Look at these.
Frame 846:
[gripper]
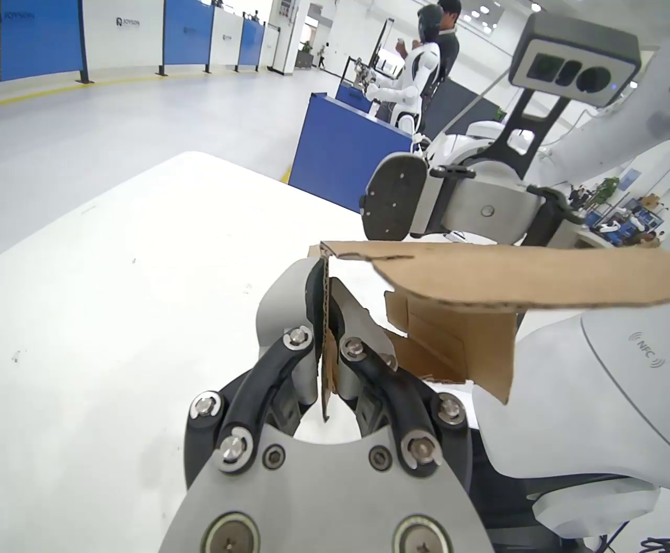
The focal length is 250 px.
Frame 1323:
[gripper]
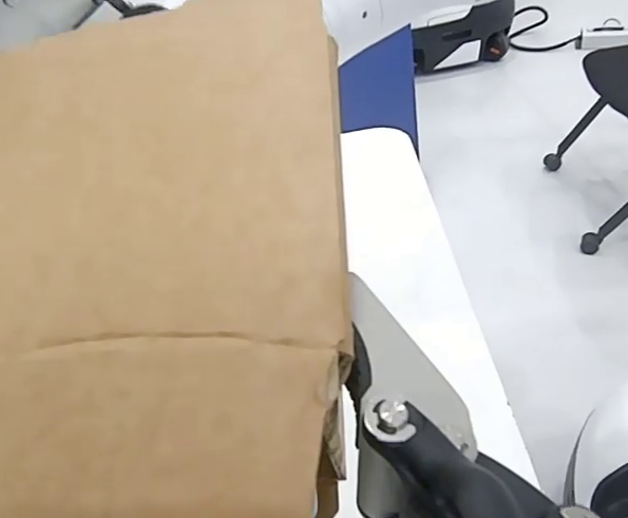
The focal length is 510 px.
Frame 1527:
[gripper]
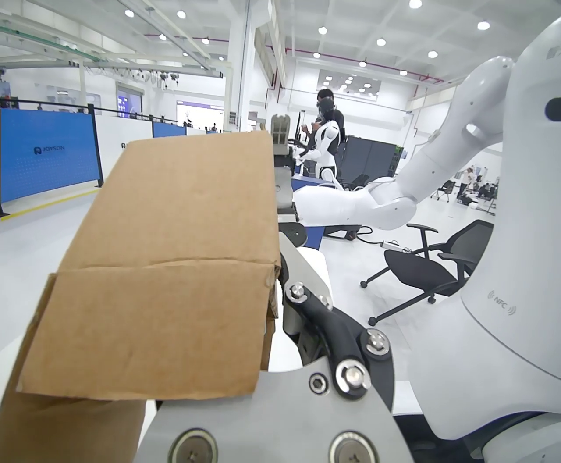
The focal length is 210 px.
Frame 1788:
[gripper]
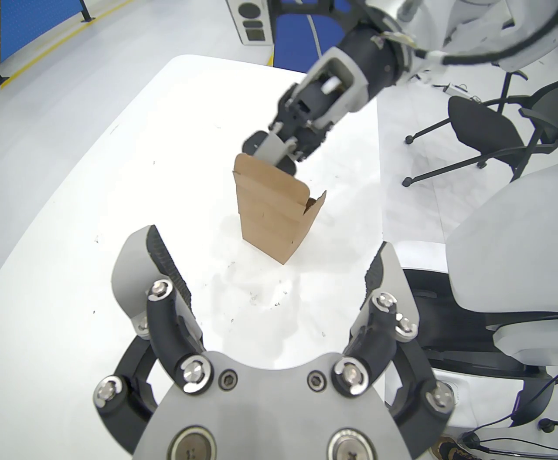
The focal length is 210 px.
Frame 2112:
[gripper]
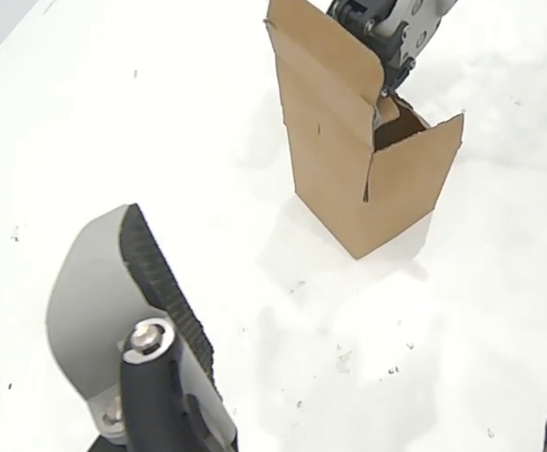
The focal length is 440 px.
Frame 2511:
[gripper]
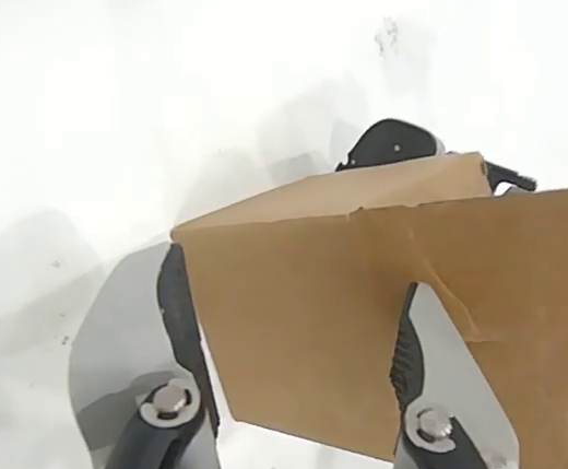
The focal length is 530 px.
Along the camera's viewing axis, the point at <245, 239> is 16 centimeters out.
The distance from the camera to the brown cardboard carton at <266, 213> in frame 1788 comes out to 23 centimeters.
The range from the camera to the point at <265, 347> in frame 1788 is 27 centimeters.
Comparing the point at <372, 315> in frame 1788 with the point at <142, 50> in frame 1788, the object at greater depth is the point at <142, 50> in frame 1788.
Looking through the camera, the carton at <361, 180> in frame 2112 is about 24 centimeters away.
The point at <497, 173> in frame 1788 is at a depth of 147 centimeters.
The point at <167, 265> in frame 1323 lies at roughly 8 centimeters from the camera.
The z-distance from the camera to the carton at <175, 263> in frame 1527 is 7 centimeters.
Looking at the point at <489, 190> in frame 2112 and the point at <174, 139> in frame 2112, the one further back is the point at <174, 139> in frame 2112.
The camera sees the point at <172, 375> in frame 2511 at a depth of 9 centimeters.
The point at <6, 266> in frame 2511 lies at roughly 14 centimeters from the camera.
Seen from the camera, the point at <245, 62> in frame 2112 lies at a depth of 43 centimeters.
